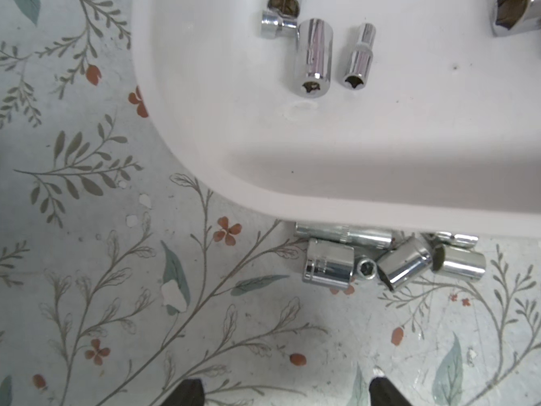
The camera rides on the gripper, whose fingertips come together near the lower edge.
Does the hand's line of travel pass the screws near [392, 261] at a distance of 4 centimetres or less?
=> no
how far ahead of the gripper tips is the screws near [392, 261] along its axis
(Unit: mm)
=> 50 millimetres
